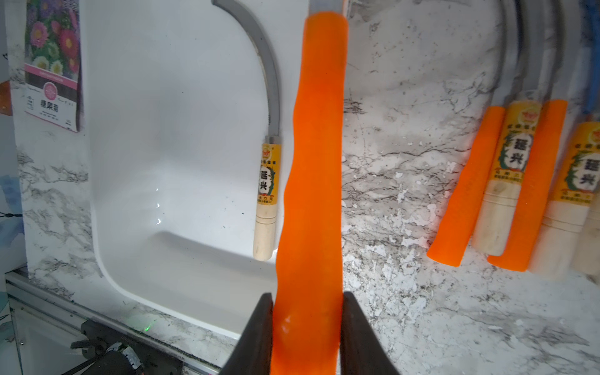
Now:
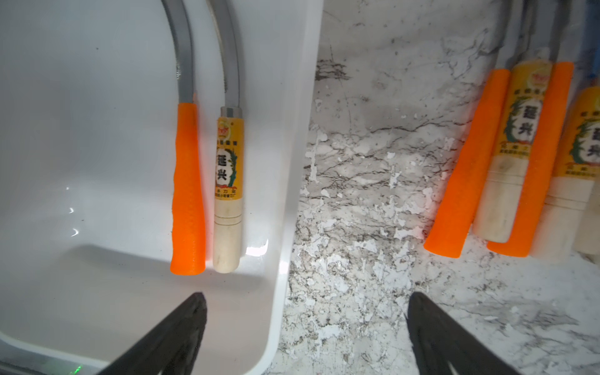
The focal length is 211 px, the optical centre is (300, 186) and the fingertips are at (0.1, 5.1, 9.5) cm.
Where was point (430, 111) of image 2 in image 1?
[434, 140]
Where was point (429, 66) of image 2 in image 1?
[432, 103]
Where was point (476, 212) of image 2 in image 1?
[474, 227]
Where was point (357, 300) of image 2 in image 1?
[368, 296]
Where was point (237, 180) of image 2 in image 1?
[274, 190]
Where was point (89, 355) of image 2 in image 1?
[170, 308]
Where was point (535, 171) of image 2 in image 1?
[530, 194]
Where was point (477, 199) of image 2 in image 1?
[475, 216]
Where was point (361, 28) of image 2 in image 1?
[374, 74]
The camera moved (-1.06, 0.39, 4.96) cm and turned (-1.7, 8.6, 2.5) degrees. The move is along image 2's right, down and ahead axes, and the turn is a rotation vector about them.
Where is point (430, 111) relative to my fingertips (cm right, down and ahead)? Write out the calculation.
Match in image 1: (434, 140)
Lens distortion: small
With the camera's turn undone = (434, 140) rotated by (1.7, -8.6, -2.5) degrees = (392, 132)
Parallax in x = 392 − 430 = -38 px
Pixels from centre = 392 − 300 = 92 px
Depth = (focal length × move right − pixels from centre × move ahead) / parallax = (211 × (-1.06) − 92 × 4.96) / (-38) = (-223.66 − 456.32) / (-38) = -679.98 / (-38) = 17.9 cm
Right of the camera ≈ 11.0 cm
Down from the camera ≈ -5.9 cm
Offset = (right, down, depth) − fingertips = (11.0, -5.9, 17.9) − (0.1, 5.1, 9.5) = (10.9, -11.0, 8.4) cm
Between the fingers? no
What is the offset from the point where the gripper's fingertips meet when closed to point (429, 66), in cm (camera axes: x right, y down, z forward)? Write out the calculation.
Match in image 1: (432, 103)
Lens distortion: small
With the camera's turn undone = (432, 103) rotated by (1.7, -8.6, -2.5) degrees = (389, 98)
Parallax in x = 389 − 429 = -40 px
Pixels from centre = 389 − 300 = 89 px
Depth = (focal length × move right − pixels from centre × move ahead) / parallax = (211 × (-1.06) − 89 × 4.96) / (-40) = (-223.66 − 441.44) / (-40) = -665.1 / (-40) = 16.6 cm
Right of the camera ≈ 10.2 cm
Down from the camera ≈ -8.8 cm
Offset = (right, down, depth) − fingertips = (10.2, -8.8, 16.6) − (0.1, 5.1, 9.5) = (10.1, -13.9, 7.1) cm
Between the fingers? no
